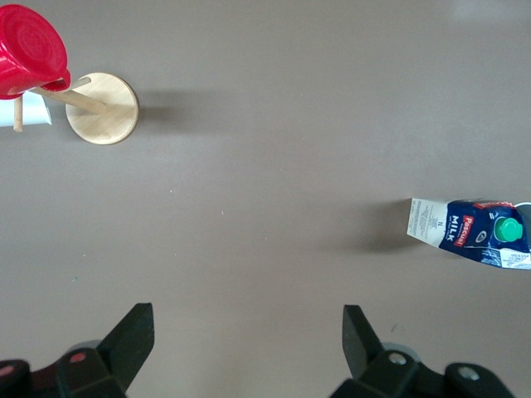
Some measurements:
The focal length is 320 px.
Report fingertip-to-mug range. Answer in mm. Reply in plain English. Estimated at 311 millimeters.
